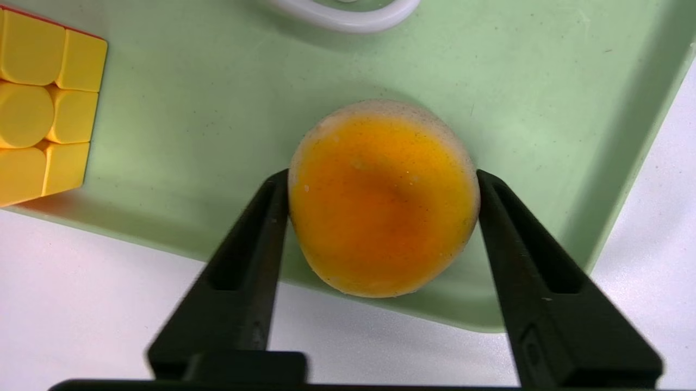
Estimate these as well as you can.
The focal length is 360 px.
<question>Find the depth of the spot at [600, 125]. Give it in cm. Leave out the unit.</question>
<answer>12.8</answer>
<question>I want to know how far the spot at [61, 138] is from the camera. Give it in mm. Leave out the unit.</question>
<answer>113</answer>
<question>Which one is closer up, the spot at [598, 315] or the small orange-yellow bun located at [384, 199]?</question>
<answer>spot at [598, 315]</answer>
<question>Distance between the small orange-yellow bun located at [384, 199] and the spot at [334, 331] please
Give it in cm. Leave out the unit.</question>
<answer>7.4</answer>
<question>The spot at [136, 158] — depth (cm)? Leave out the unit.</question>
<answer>13.5</answer>
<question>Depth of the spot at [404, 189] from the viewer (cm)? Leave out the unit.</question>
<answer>10.3</answer>
